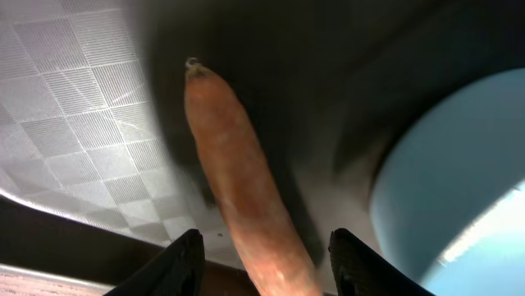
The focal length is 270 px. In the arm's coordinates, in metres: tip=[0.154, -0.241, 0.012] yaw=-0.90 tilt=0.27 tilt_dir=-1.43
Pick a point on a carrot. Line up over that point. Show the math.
Carrot: pixel (238, 172)
Going straight down, the gripper lands at: (261, 243)
Offset right in the image ≈ -0.006 m
Offset up in the image ≈ 0.031 m
Image right, in the arm's axes = (cos(yaw), sin(yaw)) = (cos(-0.90), sin(-0.90)) = (0.622, -0.783)
Image up, in the arm's axes = (-sin(yaw), cos(yaw)) = (0.783, 0.622)
Move = offset right × image right + offset up × image up = -0.006 × (0.622, -0.783) + 0.031 × (0.783, 0.622) = (0.021, 0.024) m
New position = tip + move = (0.154, -0.241) + (0.021, 0.024) = (0.175, -0.217) m
Distance to move = √(0.021² + 0.024²) = 0.032 m
Lined up before the move (within 0.02 m)? 0.032 ≥ 0.02, so no
